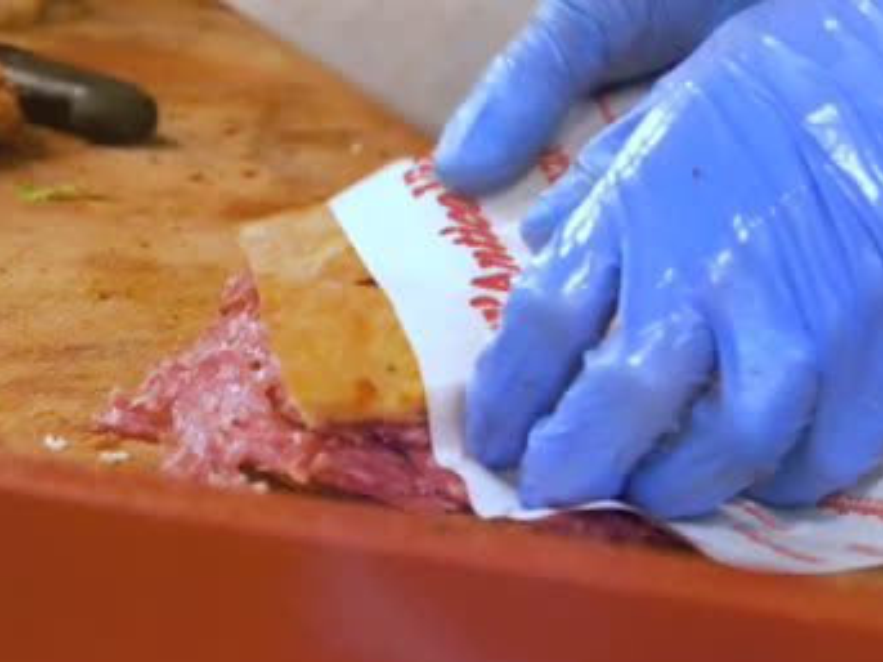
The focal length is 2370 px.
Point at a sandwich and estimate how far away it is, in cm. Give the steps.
Location: (307, 385)
Edges: (199, 338), (673, 539)
Size in the image = √((673 - 199)² + (539 - 338)²) = 515 px
Actual size ≈ 15.0 cm
Distance from the camera = focal length × actual size / size in the image = 2370 × 15.0 / 515 = 69.0 cm
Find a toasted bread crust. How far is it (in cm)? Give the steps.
Location: (330, 323)
Edges: (274, 217), (387, 421)
Size in the image = √((387 - 274)² + (421 - 217)²) = 233 px
Actual size ≈ 6.9 cm
Distance from the camera = focal length × actual size / size in the image = 2370 × 6.9 / 233 = 70.2 cm
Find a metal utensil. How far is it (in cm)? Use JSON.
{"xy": [75, 96], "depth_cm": 94.0}
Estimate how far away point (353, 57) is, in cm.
89.9
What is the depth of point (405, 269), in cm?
74.9
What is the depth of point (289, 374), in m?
0.674
